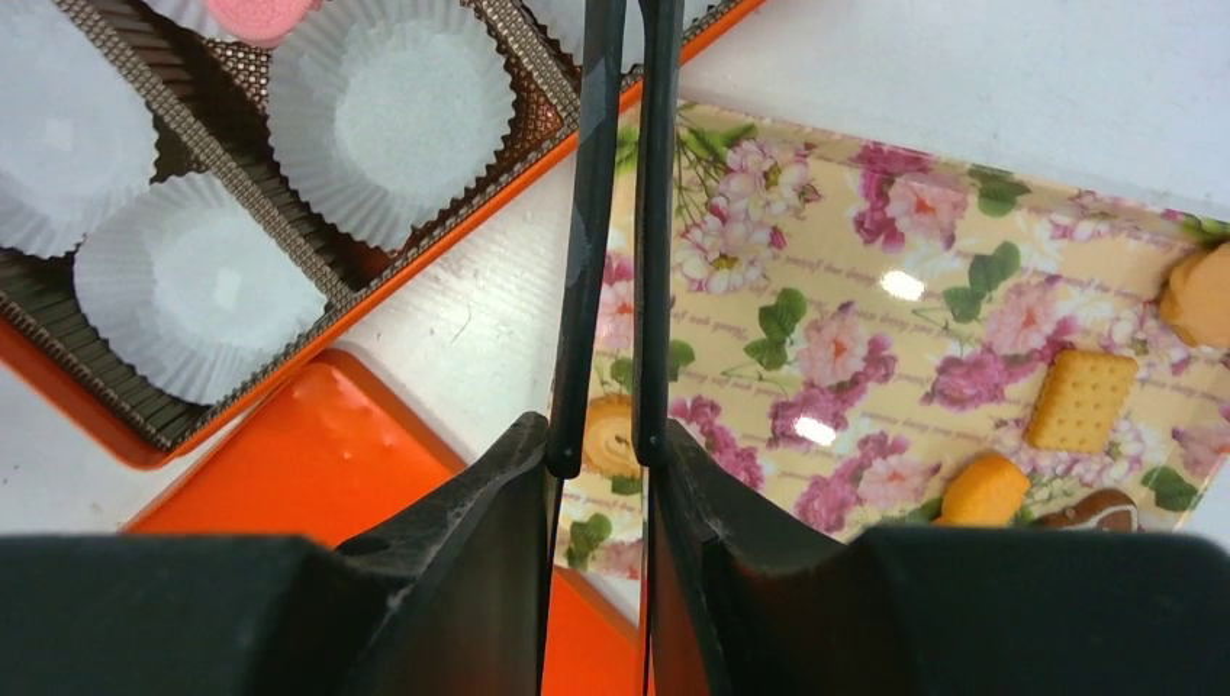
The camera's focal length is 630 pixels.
For a two-finger grasp, how wide is the pale yellow biscuit near (1091,377)? Use meters. Reply in plain English.

0.034 m or so.

What is the true 3D distance from the pale yellow biscuit near (1091,377) to the flowery tray near (894,274)? Use meters. Reply in plain English.

Somewhere around 0.097 m.

